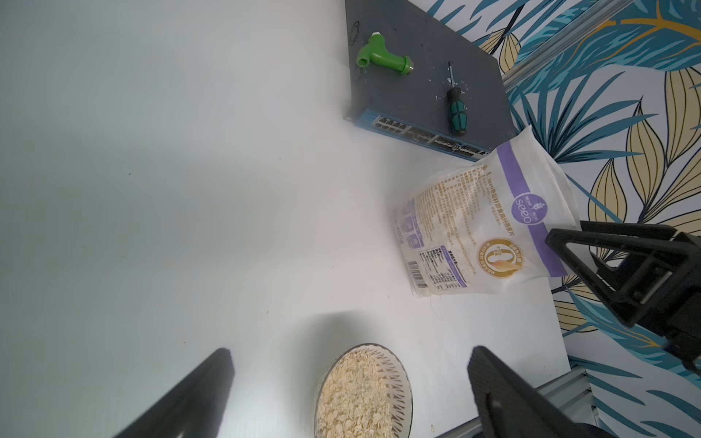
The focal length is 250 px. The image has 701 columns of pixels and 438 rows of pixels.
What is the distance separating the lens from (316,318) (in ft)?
0.982

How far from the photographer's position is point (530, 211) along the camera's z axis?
0.829 feet

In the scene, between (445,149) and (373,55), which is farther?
(445,149)

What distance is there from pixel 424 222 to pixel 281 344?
228 mm

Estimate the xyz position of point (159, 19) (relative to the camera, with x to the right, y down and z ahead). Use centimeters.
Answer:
(-23.1, -22.7, 29.7)

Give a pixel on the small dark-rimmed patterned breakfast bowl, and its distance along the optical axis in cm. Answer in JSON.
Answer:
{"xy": [396, 382], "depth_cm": 27.7}

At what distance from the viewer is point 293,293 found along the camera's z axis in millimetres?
293

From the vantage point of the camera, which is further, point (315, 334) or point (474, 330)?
point (474, 330)

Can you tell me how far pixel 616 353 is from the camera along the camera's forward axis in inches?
20.60

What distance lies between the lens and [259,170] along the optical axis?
31.0 centimetres

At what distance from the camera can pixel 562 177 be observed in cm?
24.5

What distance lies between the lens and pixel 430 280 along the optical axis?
1.160ft

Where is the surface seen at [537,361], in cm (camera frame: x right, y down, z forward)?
(37.7, 26.8, 48.9)

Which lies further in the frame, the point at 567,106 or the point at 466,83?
the point at 567,106

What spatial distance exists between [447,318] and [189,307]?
0.363m

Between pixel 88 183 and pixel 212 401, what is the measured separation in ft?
0.854

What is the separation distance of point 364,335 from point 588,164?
65.6 cm

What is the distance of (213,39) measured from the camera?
325 mm
